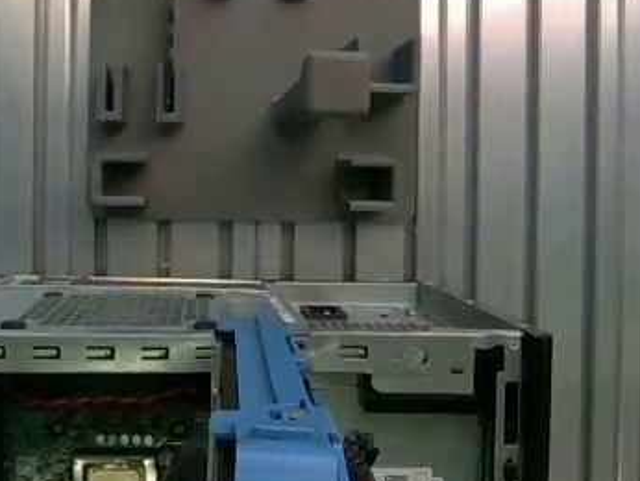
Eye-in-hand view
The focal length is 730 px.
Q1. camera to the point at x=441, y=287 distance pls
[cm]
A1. I'd estimate 49.0 cm.

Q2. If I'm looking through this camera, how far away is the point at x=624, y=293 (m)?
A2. 0.509 m, roughly.

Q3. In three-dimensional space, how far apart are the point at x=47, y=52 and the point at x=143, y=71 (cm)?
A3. About 6.4 cm, straight-line.

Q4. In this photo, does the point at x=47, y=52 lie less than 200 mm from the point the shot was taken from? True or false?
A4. False.

